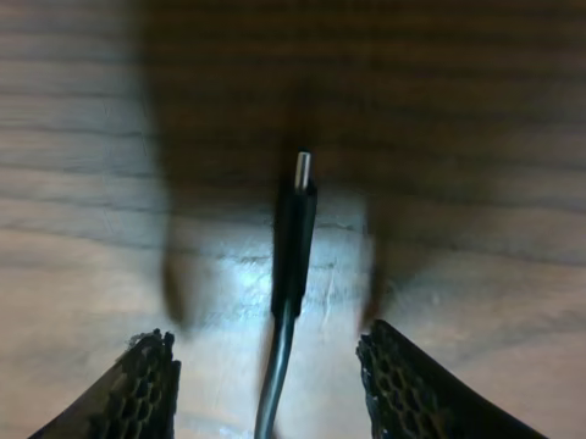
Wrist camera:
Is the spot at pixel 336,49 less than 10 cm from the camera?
yes
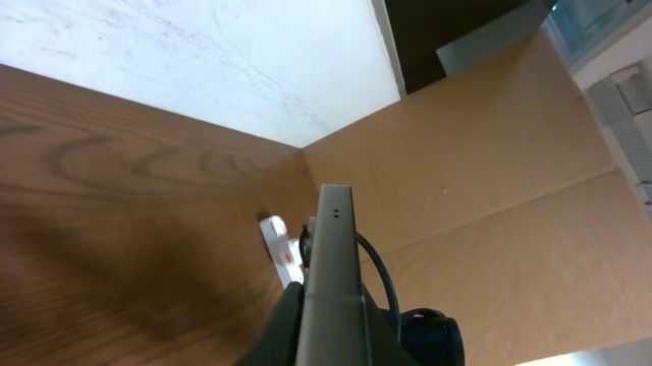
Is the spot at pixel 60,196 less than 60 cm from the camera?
yes
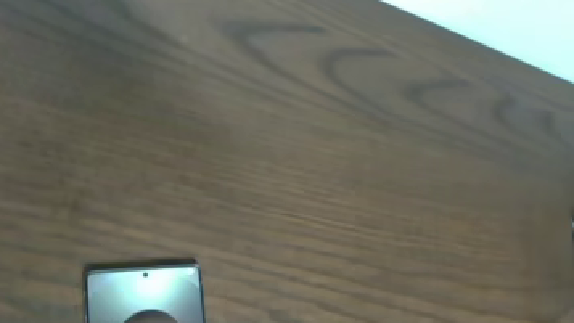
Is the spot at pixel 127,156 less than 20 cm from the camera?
no
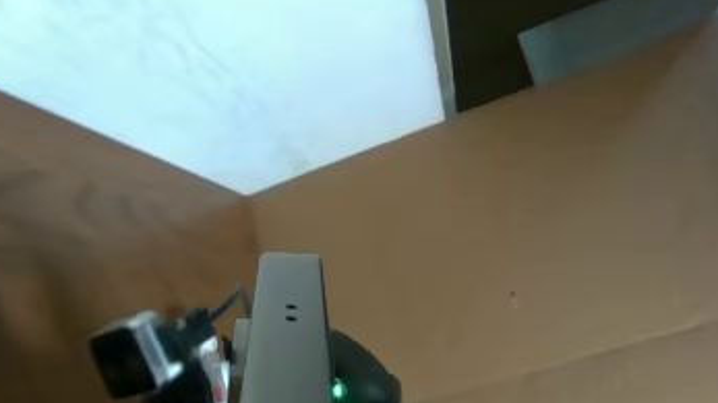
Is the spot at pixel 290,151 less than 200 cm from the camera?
yes
